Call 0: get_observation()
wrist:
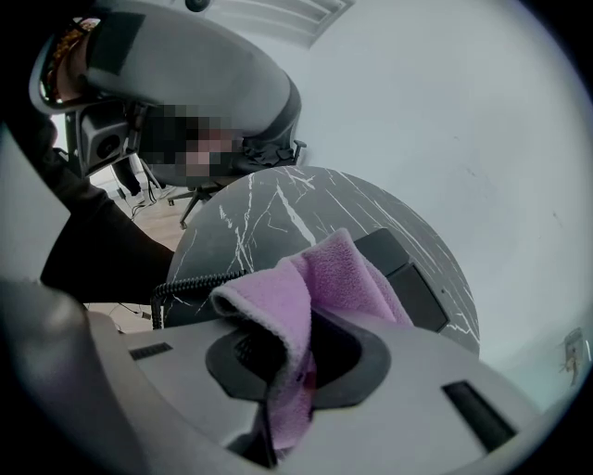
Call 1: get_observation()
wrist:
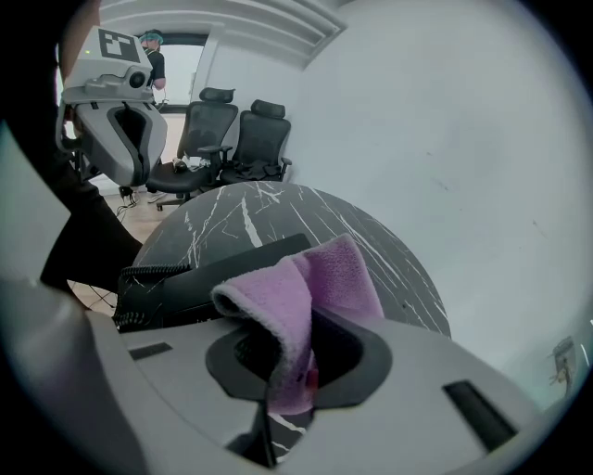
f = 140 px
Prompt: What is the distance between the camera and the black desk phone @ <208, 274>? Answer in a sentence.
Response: The black desk phone @ <208, 274> sits about 0.137 m away.

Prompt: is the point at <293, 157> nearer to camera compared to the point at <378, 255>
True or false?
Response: False.

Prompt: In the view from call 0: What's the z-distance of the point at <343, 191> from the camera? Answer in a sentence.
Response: The depth is 0.412 m.

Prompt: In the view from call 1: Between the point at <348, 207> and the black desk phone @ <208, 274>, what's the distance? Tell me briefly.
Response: Looks like 0.561 m.

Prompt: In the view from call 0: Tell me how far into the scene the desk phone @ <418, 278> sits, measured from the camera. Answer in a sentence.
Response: I'd estimate 0.110 m.

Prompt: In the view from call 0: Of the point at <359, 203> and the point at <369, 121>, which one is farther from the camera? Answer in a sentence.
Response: The point at <369, 121> is deeper.

